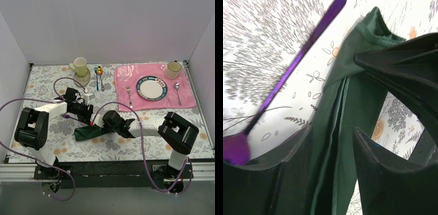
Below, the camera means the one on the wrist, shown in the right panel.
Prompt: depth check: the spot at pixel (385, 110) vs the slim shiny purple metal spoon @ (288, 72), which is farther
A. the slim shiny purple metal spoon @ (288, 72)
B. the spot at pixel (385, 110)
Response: B. the spot at pixel (385, 110)

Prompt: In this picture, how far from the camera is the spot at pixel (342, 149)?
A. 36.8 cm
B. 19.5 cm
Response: B. 19.5 cm

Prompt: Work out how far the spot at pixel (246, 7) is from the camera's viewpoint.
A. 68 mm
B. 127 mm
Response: B. 127 mm

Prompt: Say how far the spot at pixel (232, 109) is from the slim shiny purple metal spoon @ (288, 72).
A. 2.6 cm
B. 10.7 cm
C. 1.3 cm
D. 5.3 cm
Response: D. 5.3 cm

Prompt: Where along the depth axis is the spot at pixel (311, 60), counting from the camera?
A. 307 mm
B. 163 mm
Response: B. 163 mm

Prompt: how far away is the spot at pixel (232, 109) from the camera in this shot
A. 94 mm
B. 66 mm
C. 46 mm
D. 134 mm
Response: D. 134 mm

